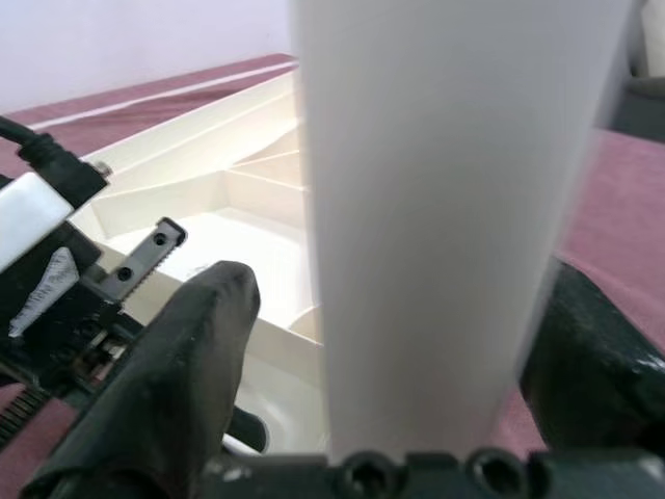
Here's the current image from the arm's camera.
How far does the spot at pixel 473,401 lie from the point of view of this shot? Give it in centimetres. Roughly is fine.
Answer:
7
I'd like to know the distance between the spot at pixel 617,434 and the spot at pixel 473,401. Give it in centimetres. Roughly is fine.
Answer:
2
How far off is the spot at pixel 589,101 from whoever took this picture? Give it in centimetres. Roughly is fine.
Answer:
5
